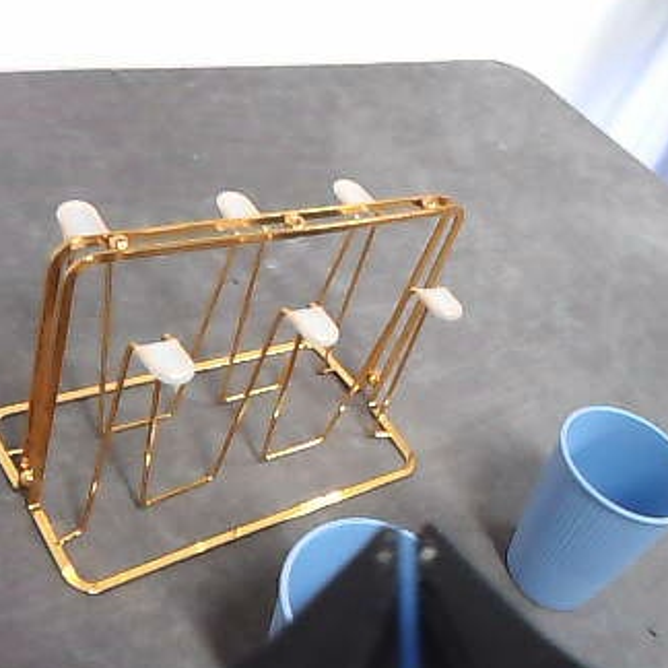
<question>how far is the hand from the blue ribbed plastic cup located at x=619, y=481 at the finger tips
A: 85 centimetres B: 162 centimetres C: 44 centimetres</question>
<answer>C: 44 centimetres</answer>
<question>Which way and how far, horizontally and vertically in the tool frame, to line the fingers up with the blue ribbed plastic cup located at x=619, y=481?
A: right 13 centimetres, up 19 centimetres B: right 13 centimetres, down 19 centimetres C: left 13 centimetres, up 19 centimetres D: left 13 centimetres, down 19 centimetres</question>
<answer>B: right 13 centimetres, down 19 centimetres</answer>
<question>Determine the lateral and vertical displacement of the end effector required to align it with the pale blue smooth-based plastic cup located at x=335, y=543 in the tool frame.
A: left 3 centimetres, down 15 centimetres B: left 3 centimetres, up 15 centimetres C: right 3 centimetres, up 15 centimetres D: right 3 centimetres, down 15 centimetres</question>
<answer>A: left 3 centimetres, down 15 centimetres</answer>
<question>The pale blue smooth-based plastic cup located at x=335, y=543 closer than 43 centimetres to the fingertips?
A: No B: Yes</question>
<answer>B: Yes</answer>
